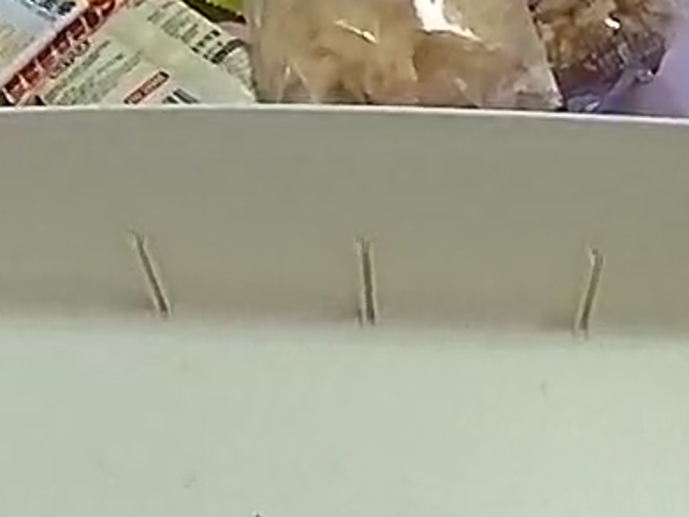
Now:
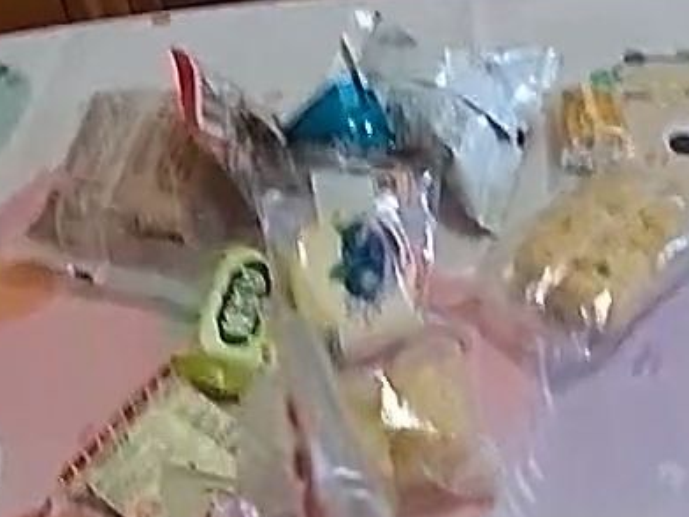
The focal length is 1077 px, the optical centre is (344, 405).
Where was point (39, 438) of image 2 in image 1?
out of view
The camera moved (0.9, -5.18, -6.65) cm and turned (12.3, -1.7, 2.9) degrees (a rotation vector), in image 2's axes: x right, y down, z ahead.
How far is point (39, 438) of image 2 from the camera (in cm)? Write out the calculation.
Same point in image 1: out of view, so can't triangulate
Depth ≈ 44.5 cm
